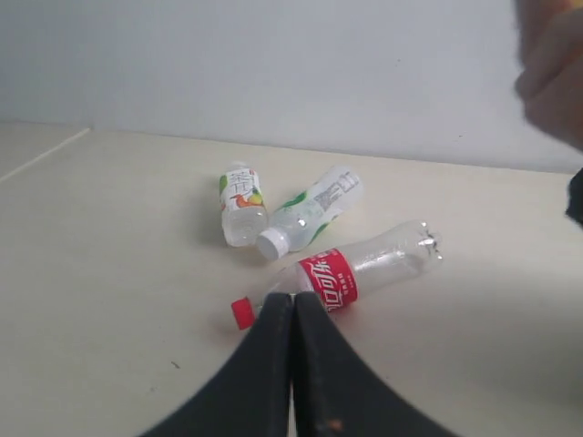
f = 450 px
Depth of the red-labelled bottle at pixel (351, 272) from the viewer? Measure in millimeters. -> 483 mm
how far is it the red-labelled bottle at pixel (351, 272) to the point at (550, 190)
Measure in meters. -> 0.336 m
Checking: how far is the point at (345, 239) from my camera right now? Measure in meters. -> 0.603 m
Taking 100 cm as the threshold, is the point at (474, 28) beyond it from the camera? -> No
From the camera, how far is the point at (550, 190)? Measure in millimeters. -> 622 mm
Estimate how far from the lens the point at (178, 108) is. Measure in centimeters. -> 90.7 cm
